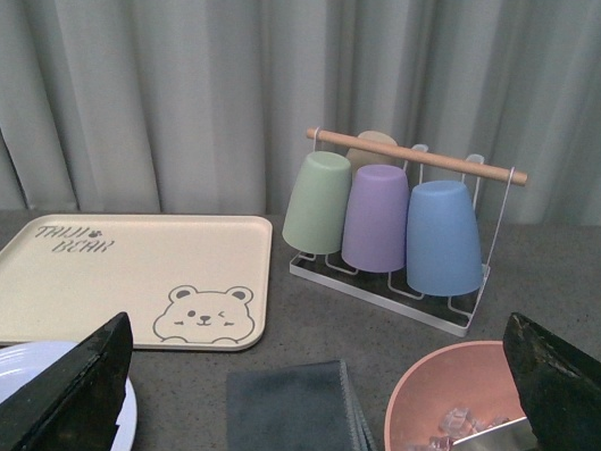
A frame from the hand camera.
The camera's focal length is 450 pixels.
<question>To line the tool tip up with the grey cloth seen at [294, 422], do you move up or down in the image?</question>
<answer>down</answer>
<question>How far ahead along the tool axis is the grey cloth from the TCP, in millimeters? No need to be exact. Number only.</question>
<answer>182</answer>
